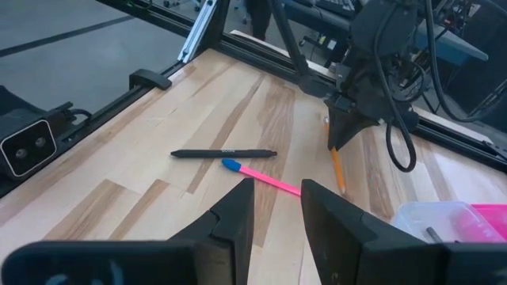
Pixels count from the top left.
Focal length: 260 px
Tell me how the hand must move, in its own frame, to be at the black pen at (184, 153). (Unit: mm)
96 mm to the left, then 65 mm down, then 194 mm forward
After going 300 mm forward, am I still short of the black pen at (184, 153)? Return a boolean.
false
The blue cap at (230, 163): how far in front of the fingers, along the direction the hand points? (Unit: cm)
19.9 cm
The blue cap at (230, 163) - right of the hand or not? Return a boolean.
false
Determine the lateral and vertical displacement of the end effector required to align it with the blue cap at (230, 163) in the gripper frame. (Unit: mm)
41 mm to the left, then 80 mm down
